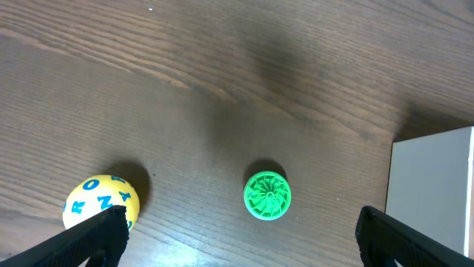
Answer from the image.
- the yellow ball side-to-side offset relative to the gripper: Left 0.122 m.
- the green disc distance (gripper tips): 0.168 m.
- forward reach from the jaw tips to the yellow ball: 0.103 m.
